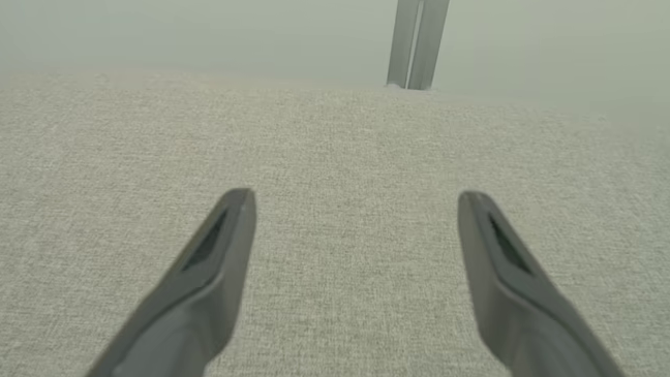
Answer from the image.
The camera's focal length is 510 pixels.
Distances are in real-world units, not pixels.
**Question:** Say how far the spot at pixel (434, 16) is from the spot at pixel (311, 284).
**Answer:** Approximately 24.1 inches.

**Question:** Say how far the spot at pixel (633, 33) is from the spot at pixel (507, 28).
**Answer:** Approximately 8.0 inches.

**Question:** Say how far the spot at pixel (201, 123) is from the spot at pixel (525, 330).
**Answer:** Approximately 13.0 inches.

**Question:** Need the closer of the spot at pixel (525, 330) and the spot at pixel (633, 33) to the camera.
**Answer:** The spot at pixel (525, 330).

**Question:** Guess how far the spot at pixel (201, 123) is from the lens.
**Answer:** Approximately 14.6 inches.

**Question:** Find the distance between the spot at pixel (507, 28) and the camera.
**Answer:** Approximately 30.0 inches.

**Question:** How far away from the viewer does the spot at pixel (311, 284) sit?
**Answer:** Approximately 9.8 inches.

